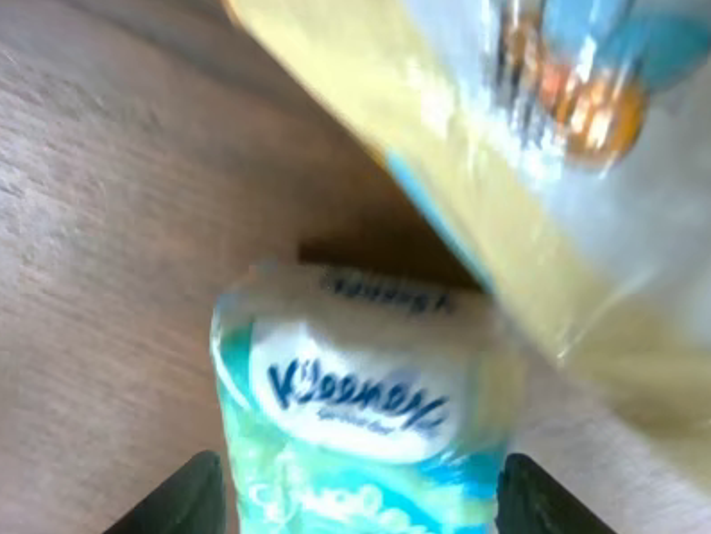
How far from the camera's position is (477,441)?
91 mm

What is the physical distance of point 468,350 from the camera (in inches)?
3.57

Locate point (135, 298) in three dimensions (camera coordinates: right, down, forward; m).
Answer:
(-0.052, 0.007, 0.136)

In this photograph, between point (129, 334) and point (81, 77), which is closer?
point (81, 77)

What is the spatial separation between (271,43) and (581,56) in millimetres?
49

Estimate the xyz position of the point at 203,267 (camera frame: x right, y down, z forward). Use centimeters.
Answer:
(-3.3, 0.0, 12.6)

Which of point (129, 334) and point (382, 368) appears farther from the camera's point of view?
point (129, 334)

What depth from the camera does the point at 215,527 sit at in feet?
0.30

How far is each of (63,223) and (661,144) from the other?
4.75 inches

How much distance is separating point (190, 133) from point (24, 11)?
0.124 feet

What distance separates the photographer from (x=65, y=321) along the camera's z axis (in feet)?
0.48

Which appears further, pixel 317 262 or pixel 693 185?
pixel 317 262

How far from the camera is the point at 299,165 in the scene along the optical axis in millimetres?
108

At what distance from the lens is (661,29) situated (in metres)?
0.08

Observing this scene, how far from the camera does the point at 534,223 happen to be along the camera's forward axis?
0.319ft

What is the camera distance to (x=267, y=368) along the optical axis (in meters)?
0.09

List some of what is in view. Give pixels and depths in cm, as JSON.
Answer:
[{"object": "small teal-and-white Kleenex tissue pack", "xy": [364, 434], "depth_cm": 9.1}, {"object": "yellowish packet", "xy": [509, 183], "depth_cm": 9.5}]

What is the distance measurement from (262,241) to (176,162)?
0.02m
